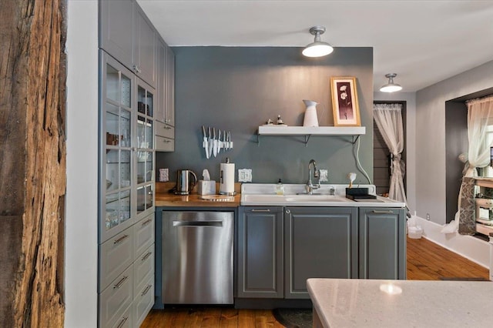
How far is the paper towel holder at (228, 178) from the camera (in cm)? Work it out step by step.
Edges: (227, 157), (227, 195)
Real size: about 35.5 cm
Apparent size = 195 - 157 = 38 px
Focal length: about 290 px
Depth = focal length * real size / apparent size = 290 * 35.5 / 38 = 270.9 cm
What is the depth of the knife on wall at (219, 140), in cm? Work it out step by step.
Edges: (219, 129), (218, 153)
Real size: about 24.0 cm
Apparent size = sqrt((219 - 218)^2 + (153 - 129)^2) = 24 px
Depth = focal length * real size / apparent size = 290 * 24.0 / 24 = 290.0 cm
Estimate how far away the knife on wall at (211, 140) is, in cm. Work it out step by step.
Edges: (210, 127), (209, 158)
Real size: about 30.9 cm
Apparent size = sqrt((210 - 209)^2 + (158 - 127)^2) = 31 px
Depth = focal length * real size / apparent size = 290 * 30.9 / 31 = 289.1 cm
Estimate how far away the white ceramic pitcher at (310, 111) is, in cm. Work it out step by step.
Edges: (310, 100), (310, 126)
Real size: about 25.5 cm
Apparent size = 126 - 100 = 26 px
Depth = focal length * real size / apparent size = 290 * 25.5 / 26 = 284.4 cm
